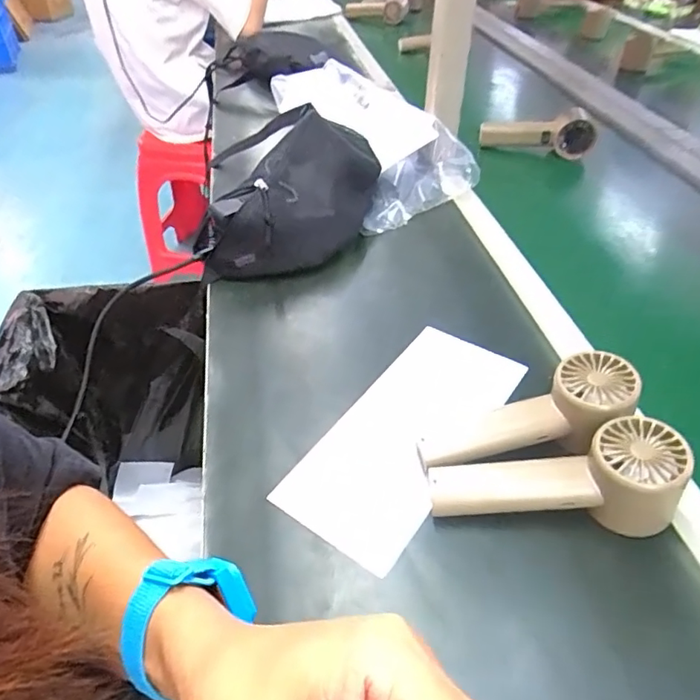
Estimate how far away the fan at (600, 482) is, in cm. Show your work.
Edge pixels: (427, 475), (691, 475)
Physical size ~ 17.7 cm
Size in pixels = 691 - 427 = 264 px
Focal length ~ 540 px
Distance from the camera = focal length * physical size / size in pixels = 540 * 17.7 / 264 = 36.2 cm
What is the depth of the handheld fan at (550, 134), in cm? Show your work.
Edge pixels: (480, 146), (596, 127)
Physical size ~ 17.5 cm
Size in pixels = sqrt((596 - 480)**2 + (146 - 127)**2) = 118 px
Distance from the camera = focal length * physical size / size in pixels = 540 * 17.5 / 118 = 80.1 cm
